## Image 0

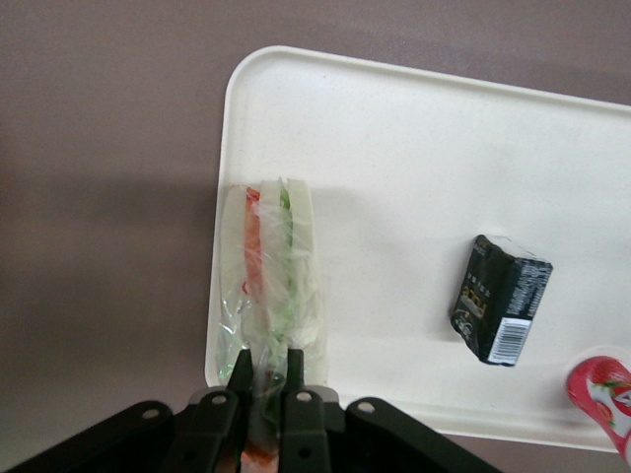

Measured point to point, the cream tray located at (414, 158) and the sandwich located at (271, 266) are 13.8 cm apart.
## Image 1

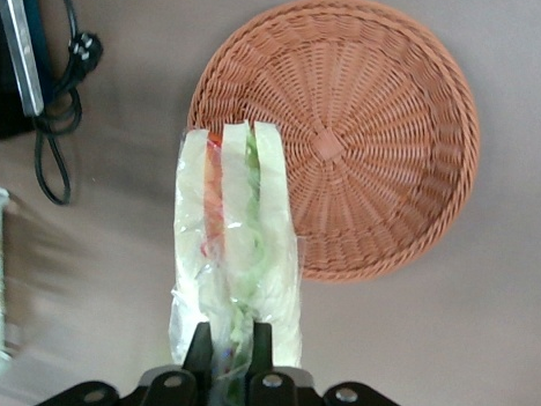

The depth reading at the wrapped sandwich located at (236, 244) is 18.3 cm.
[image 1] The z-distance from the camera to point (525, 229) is 49.4 cm.
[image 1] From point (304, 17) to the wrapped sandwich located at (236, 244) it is 30.9 cm.
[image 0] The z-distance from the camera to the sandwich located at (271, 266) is 17.2 cm.
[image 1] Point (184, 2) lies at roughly 48.2 cm from the camera.
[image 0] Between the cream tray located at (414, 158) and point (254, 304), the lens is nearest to point (254, 304).
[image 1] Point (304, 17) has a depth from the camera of 42.0 cm.
